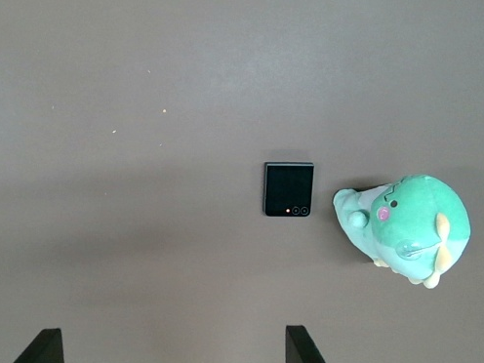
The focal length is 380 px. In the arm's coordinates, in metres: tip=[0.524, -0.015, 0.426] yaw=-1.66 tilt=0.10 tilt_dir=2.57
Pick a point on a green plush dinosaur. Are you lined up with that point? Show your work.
Green plush dinosaur: pixel (407, 226)
Spot straight below the gripper: (201, 179)
Gap right in the picture ≈ 0.237 m
Gap up in the picture ≈ -0.030 m
Picture right, in the arm's axes = (cos(yaw), sin(yaw)) = (cos(-1.66), sin(-1.66)) = (-0.089, -0.996)
Picture up, in the arm's axes = (-sin(yaw), cos(yaw)) = (0.996, -0.089)
Move = gap right * picture right + gap up * picture up = 0.237 * (-0.089, -0.996) + (-0.030) * (0.996, -0.089) = (-0.051, -0.233) m
New position = tip + move = (0.524, -0.015) + (-0.051, -0.233) = (0.473, -0.248) m
Distance to move = sqrt((-0.051)^2 + (-0.233)^2) = 0.239 m
Lined up (within 0.02 m)? 0.239 >= 0.02, so no
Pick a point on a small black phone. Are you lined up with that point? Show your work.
Small black phone: pixel (290, 188)
Spot straight below the gripper: (201, 179)
Gap right in the picture ≈ 0.135 m
Gap up in the picture ≈ -0.014 m
Picture right, in the arm's axes = (cos(yaw), sin(yaw)) = (cos(-1.66), sin(-1.66)) = (-0.089, -0.996)
Picture up, in the arm's axes = (-sin(yaw), cos(yaw)) = (0.996, -0.089)
Move = gap right * picture right + gap up * picture up = 0.135 * (-0.089, -0.996) + (-0.014) * (0.996, -0.089) = (-0.026, -0.133) m
New position = tip + move = (0.524, -0.015) + (-0.026, -0.133) = (0.498, -0.148) m
Distance to move = sqrt((-0.026)^2 + (-0.133)^2) = 0.136 m
Lined up (within 0.02 m)? 0.136 >= 0.02, so no
